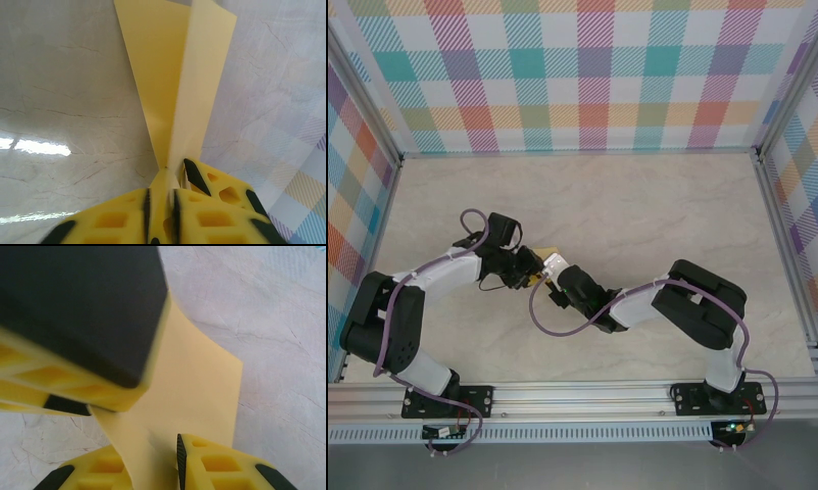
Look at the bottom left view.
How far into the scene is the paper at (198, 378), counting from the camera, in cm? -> 15.5 cm.
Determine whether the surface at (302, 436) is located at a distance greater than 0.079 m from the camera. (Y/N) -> Y.
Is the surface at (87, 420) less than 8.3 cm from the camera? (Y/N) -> N.
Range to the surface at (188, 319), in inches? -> 7.5 in.
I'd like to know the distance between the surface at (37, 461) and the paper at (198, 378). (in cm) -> 11.6 cm.
